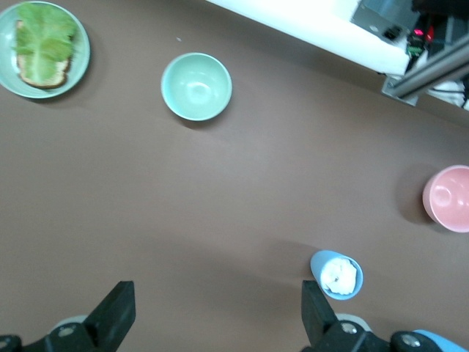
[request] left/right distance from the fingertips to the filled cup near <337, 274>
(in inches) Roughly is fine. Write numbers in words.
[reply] Right by eight inches
